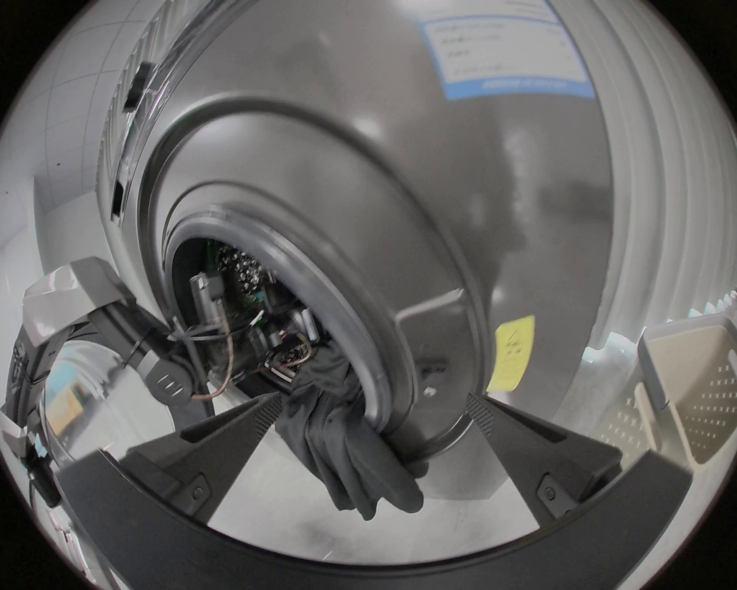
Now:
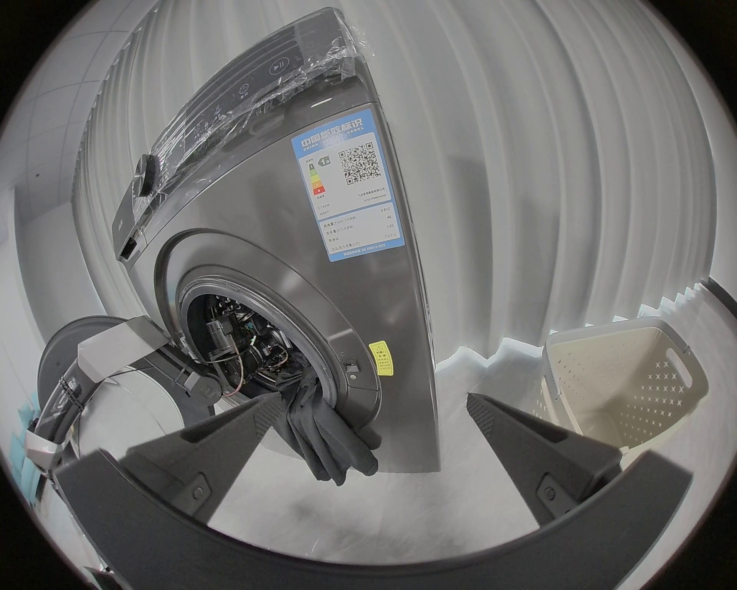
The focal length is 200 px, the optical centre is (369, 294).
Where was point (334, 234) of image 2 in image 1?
[461, 45]
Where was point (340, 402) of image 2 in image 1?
[392, 424]
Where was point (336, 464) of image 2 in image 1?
[367, 496]
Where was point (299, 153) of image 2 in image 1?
out of view
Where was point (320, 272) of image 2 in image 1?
[415, 128]
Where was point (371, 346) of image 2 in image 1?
[502, 329]
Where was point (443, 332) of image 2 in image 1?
hidden
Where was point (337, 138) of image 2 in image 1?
out of view
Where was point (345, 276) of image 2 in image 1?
[481, 138]
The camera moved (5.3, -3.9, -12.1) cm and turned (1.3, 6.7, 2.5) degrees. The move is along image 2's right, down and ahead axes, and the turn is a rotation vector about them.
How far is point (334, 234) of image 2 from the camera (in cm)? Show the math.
Same point in image 1: (461, 45)
Lens distortion: too large to triangulate
Depth by eye ≈ 16.3 cm
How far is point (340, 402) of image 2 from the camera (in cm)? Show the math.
Same point in image 1: (392, 424)
Lens distortion: too large to triangulate
Depth by eye ≈ 29.3 cm
